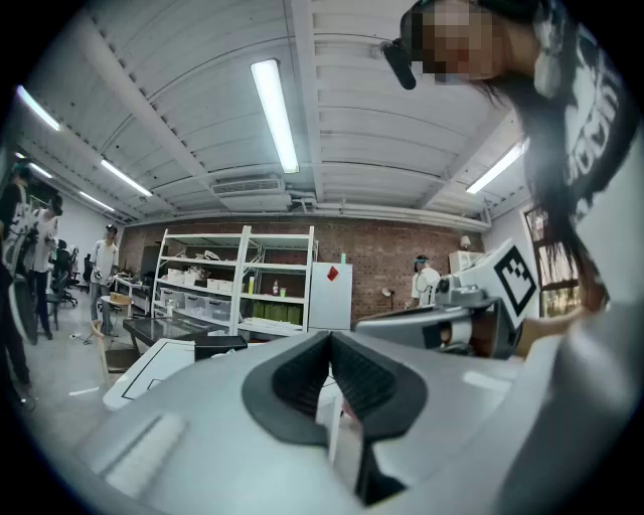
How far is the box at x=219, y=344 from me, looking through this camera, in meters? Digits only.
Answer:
0.562
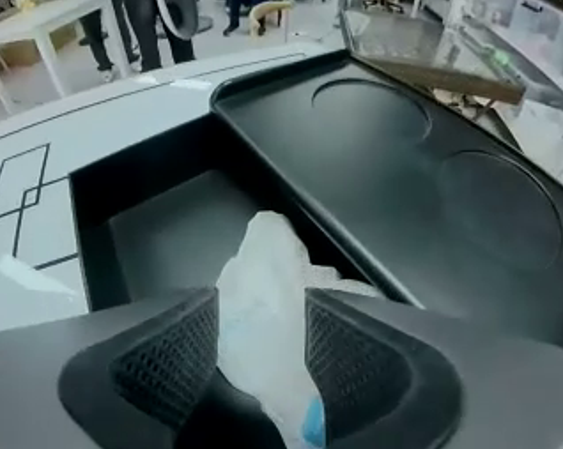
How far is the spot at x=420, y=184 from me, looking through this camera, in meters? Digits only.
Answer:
0.133
